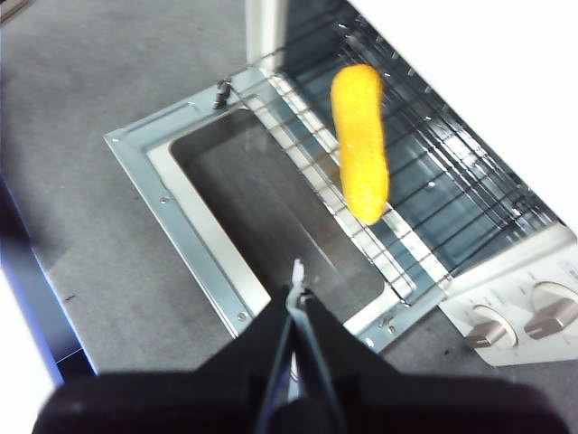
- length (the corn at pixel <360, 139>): 13 centimeters
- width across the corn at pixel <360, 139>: 4 centimeters
